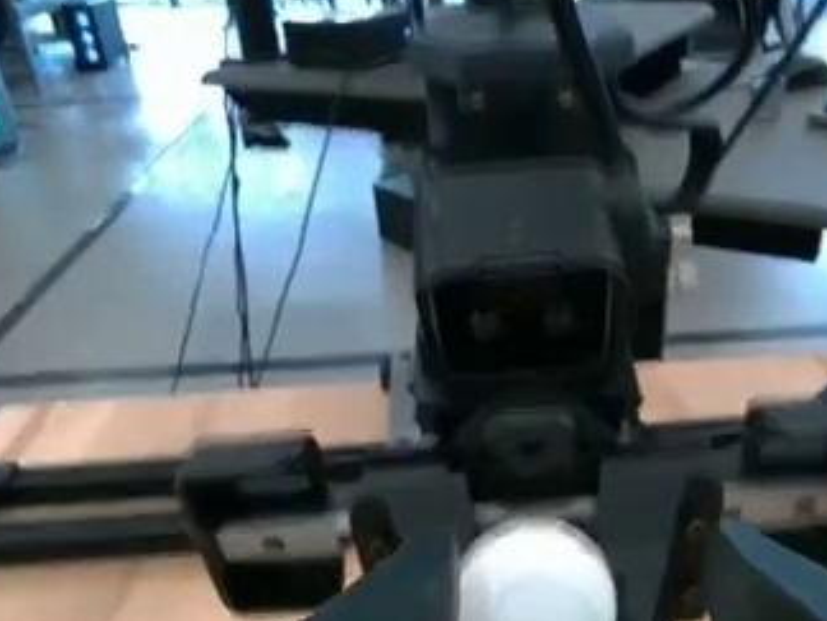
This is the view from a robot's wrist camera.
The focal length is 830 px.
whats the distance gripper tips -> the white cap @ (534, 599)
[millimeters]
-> 10 mm
